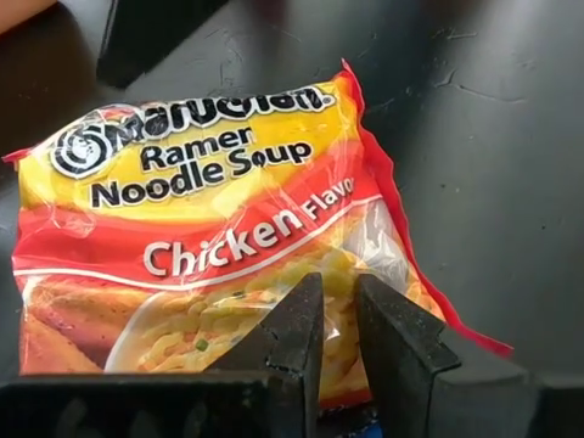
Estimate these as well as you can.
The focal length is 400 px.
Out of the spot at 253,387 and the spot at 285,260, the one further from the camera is the spot at 285,260.
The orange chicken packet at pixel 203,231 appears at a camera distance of 0.11 m.
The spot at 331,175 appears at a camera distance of 0.12 m.
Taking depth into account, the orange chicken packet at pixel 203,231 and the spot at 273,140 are 0.04 m apart.
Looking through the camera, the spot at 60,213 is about 0.11 m away.
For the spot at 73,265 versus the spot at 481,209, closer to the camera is the spot at 73,265.
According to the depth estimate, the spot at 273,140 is 0.12 m from the camera.
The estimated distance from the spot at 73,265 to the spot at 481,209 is 0.14 m.
